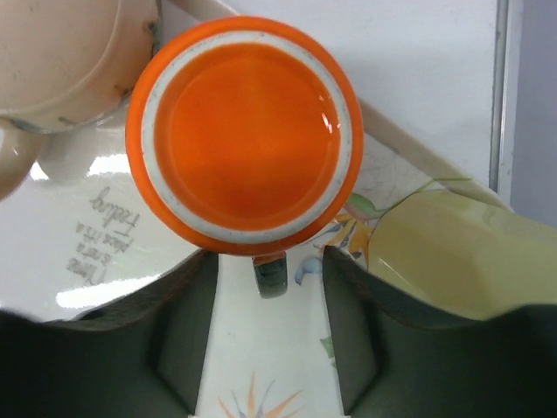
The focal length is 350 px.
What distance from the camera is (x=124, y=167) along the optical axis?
0.19 meters

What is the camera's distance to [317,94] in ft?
0.36

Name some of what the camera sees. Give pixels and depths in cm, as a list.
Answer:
- floral tray [262, 376]: 23.3 cm
- orange mug [245, 130]: 11.2 cm

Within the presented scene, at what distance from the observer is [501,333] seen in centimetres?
3.8

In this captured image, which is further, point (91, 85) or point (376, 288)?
point (91, 85)

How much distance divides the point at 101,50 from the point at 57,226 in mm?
120

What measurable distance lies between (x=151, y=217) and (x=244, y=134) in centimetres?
11.1

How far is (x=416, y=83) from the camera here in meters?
0.20

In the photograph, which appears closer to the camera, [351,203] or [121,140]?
[121,140]

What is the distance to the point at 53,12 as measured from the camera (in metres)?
0.10

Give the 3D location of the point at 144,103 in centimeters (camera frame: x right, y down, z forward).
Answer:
(-4.1, -3.2, 10.4)

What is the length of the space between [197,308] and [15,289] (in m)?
0.16

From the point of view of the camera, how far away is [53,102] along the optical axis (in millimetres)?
120

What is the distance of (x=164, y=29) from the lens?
179mm

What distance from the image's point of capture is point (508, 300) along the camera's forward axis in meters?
0.12

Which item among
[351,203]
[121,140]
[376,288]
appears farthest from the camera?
[351,203]

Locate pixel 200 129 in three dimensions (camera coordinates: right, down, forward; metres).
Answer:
(-0.025, -0.025, 0.110)

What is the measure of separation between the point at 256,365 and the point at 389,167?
156 mm
